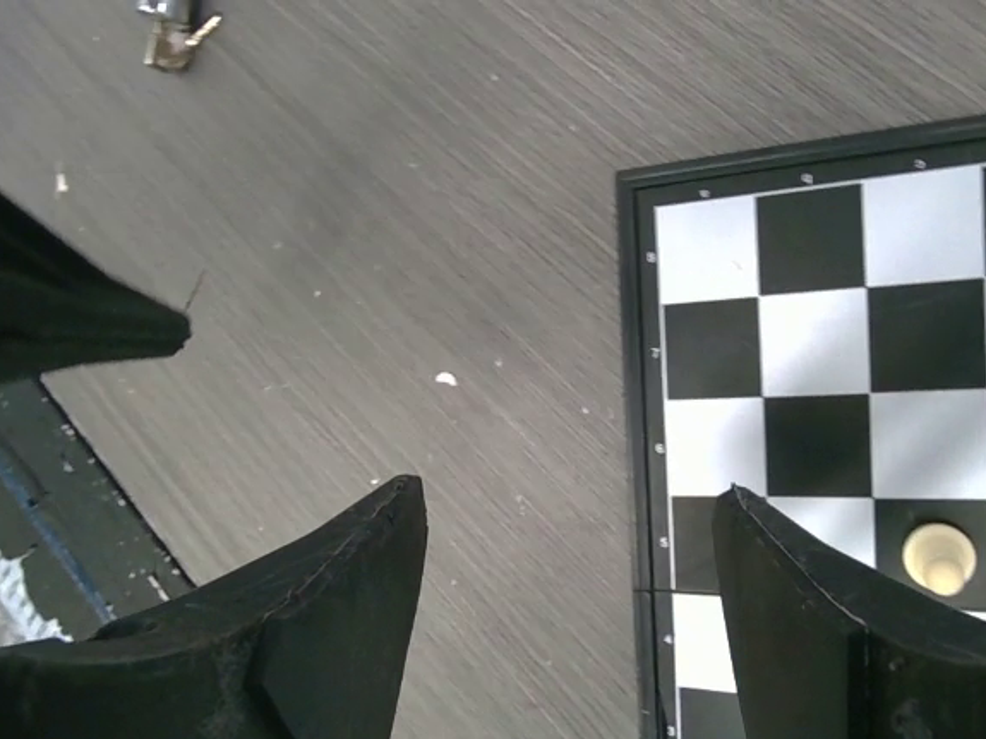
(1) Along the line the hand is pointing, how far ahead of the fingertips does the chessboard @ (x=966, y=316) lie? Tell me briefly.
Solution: 93 millimetres forward.
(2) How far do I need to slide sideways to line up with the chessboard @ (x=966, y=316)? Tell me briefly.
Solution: 125 millimetres to the right, more or less.
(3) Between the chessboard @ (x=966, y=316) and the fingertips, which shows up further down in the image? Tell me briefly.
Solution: The fingertips are further down in the image.
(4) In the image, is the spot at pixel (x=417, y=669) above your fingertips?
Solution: No.
